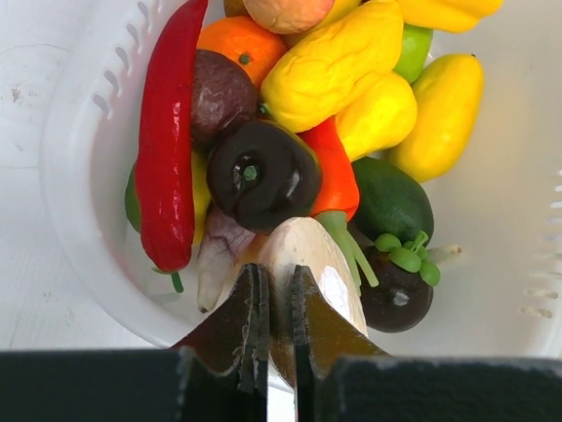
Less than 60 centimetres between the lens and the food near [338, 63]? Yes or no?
yes
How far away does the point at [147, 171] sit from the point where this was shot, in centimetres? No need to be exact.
22 centimetres
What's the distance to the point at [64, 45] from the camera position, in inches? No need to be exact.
12 inches
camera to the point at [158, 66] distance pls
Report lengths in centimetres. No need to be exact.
21 centimetres
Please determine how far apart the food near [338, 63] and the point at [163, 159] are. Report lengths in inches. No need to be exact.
5 inches
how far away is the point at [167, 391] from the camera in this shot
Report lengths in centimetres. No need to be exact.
3 centimetres
